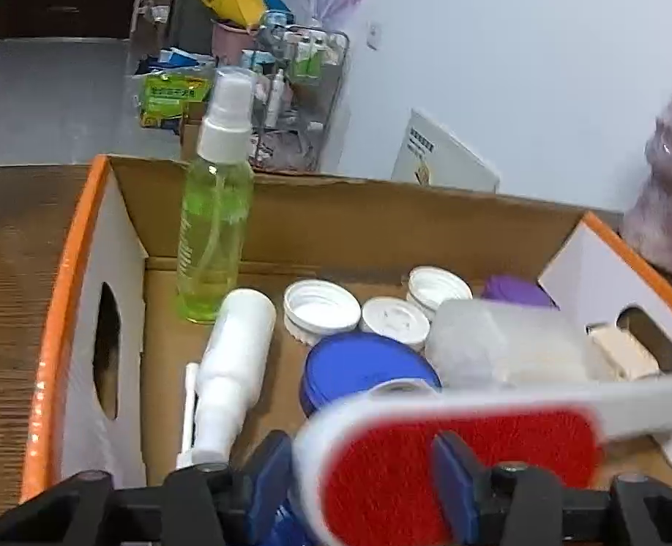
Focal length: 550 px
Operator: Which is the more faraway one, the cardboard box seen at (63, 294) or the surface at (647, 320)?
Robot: In this photo, of the cardboard box seen at (63, 294) and the surface at (647, 320), the more distant one is the surface at (647, 320).
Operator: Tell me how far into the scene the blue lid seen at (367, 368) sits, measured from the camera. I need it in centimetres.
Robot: Along the camera's viewing axis, the blue lid seen at (367, 368) is 25.8 cm out.
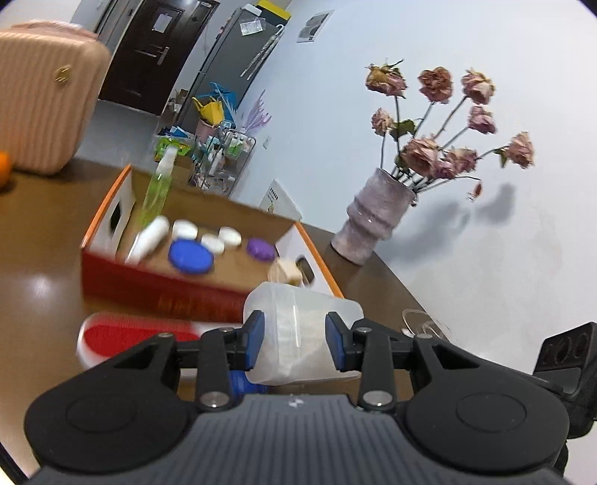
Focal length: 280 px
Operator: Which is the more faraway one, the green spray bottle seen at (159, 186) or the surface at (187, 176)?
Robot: In this photo, of the green spray bottle seen at (159, 186) and the surface at (187, 176), the more distant one is the surface at (187, 176).
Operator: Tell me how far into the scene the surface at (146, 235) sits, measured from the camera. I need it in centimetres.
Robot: Along the camera's viewing axis, the surface at (146, 235) is 33.4 cm out.
